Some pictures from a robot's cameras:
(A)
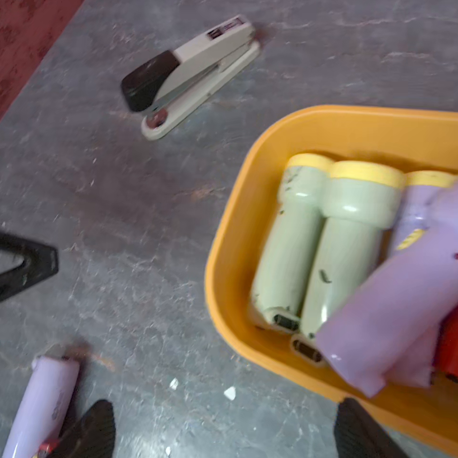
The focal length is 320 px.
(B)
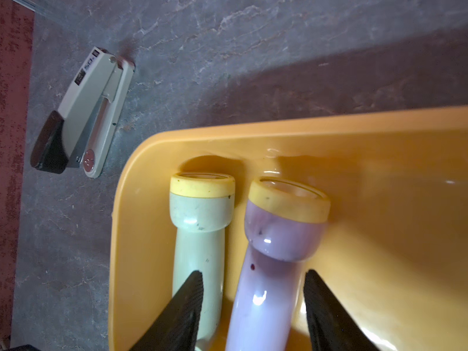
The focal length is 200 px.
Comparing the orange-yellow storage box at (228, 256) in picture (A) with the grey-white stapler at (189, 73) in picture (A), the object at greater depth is the grey-white stapler.
